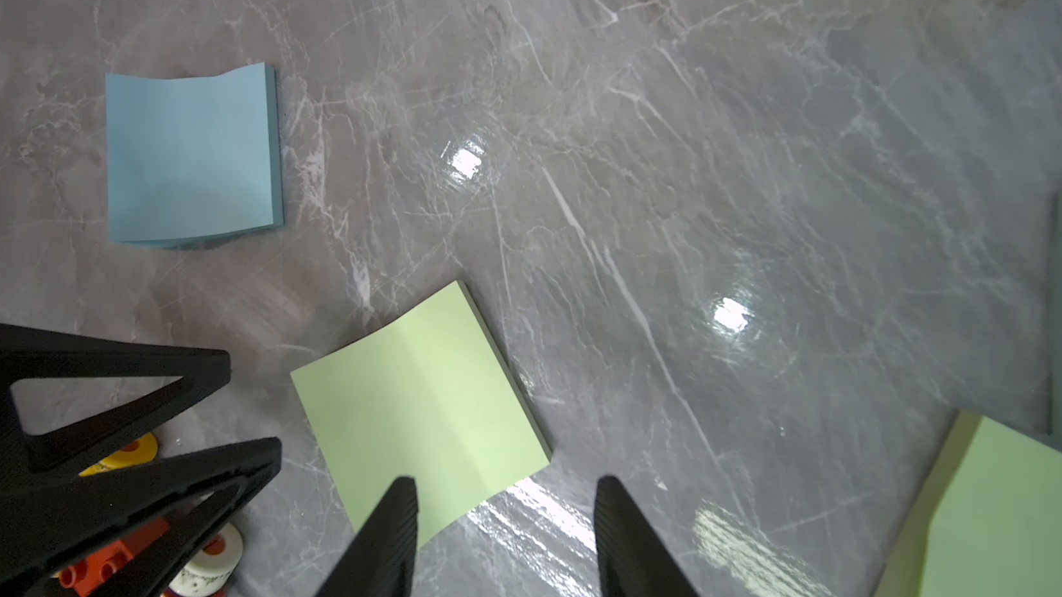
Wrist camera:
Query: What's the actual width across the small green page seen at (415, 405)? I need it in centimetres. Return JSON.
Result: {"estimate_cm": 8.5}
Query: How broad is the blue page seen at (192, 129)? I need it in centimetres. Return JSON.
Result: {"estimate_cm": 7.7}
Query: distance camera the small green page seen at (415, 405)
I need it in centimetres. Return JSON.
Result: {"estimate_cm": 18.1}
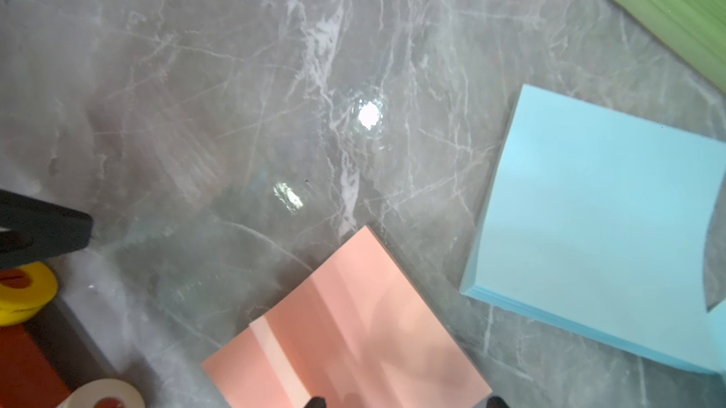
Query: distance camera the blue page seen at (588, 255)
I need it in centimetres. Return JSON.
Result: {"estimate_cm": 10.4}
